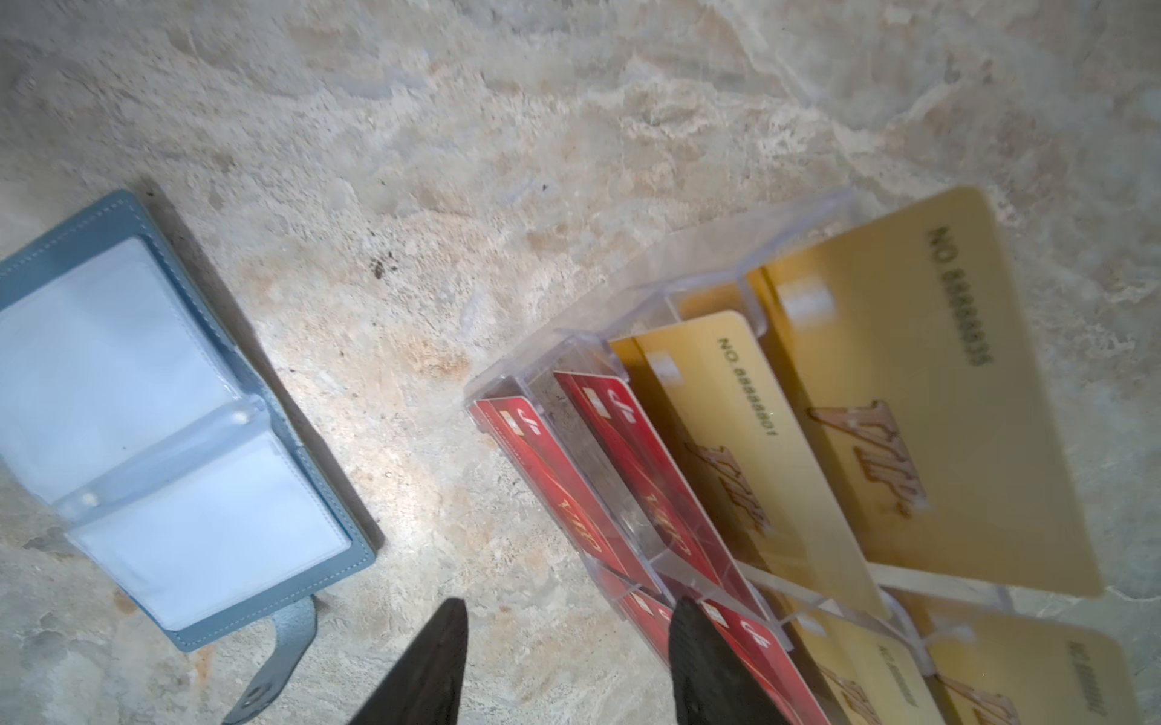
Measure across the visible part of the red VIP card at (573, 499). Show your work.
Actual size: about 8.8 cm
Edge pixels: (493, 399), (641, 585)
Size in pixels = sqrt((641 - 493)^2 + (585 - 399)^2) = 238 px
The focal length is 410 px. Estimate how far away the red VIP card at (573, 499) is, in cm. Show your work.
Distance from the camera = focal length * actual size / size in pixels = 410 * 8.8 / 238 = 15.2 cm
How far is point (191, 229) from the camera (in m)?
0.152
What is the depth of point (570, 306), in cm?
16.9
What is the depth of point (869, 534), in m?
0.105
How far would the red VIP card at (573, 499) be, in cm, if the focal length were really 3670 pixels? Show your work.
Distance from the camera = focal length * actual size / size in pixels = 3670 * 8.8 / 238 = 135.7 cm
